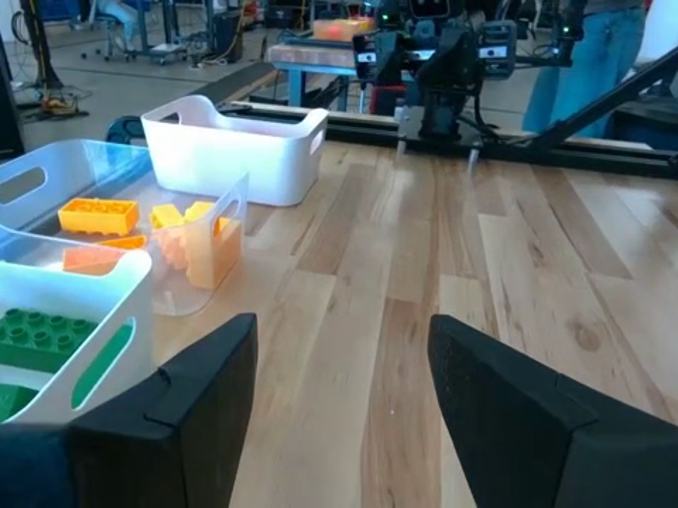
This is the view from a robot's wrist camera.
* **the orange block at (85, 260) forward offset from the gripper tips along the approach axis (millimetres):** 214
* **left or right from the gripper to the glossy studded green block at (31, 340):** left
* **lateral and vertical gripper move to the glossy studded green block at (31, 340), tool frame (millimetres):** left by 185 and down by 91
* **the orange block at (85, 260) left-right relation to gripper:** left
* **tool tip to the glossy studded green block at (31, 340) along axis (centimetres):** 15.3
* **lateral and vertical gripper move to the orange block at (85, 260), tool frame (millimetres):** left by 174 and down by 60
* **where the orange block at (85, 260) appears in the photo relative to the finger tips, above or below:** above
